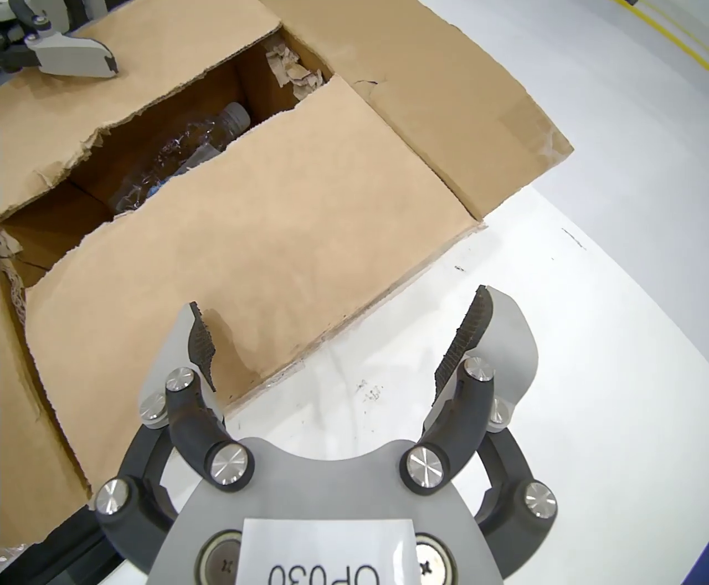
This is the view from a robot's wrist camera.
How far is point (516, 138) from where the picture was taken? Use cm. A rough figure will do. -> 16 cm
the depth at point (594, 133)? Use cm. A rough figure will do. -> 107 cm
what is distance of point (573, 69) to the camera
Use cm. A rough figure will do. -> 116 cm
